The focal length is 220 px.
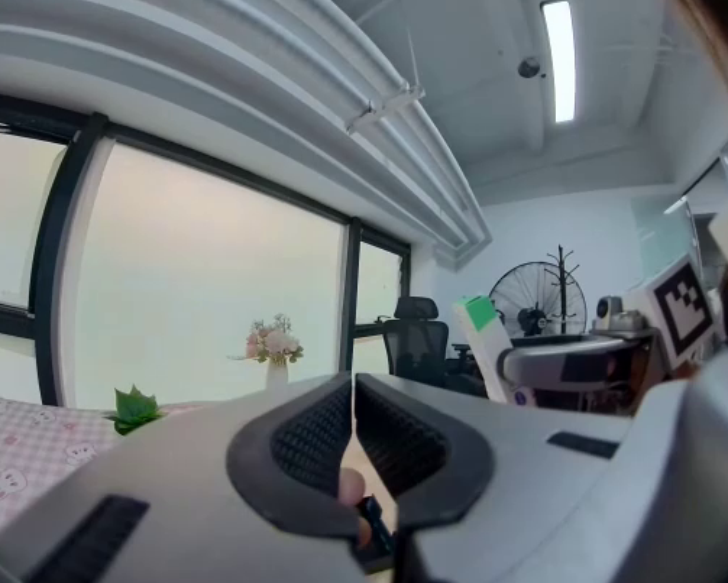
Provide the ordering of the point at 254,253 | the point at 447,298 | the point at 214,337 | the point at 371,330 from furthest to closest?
the point at 447,298 > the point at 371,330 > the point at 254,253 > the point at 214,337

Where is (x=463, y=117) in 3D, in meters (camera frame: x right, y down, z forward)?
(1.268, -2.096, 2.071)

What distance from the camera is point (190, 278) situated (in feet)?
2.895

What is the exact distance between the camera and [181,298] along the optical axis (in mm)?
854

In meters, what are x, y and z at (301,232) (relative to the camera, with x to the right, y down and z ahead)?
(-0.419, -0.396, 1.392)

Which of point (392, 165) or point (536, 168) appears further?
point (536, 168)

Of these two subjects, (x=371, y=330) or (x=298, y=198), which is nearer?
(x=298, y=198)

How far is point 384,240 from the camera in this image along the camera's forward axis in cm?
202.6

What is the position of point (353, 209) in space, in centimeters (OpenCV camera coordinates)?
(-7.2, -60.9, 153.2)

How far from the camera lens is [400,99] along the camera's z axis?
72.8 centimetres

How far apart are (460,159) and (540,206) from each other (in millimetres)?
1390

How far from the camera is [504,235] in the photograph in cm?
263.6

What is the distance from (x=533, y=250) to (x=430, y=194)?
5.980ft

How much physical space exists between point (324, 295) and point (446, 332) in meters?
0.982

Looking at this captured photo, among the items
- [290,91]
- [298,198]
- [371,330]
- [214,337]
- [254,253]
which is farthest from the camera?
[371,330]

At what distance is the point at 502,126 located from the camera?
2095mm

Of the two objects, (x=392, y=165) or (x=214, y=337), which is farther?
(x=392, y=165)

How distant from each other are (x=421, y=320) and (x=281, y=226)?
4.013ft

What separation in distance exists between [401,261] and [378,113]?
1664 mm

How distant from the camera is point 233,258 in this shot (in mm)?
1052

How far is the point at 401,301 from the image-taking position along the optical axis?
1692 mm

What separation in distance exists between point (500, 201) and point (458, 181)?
5.984 feet

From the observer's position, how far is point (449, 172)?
132.2 centimetres
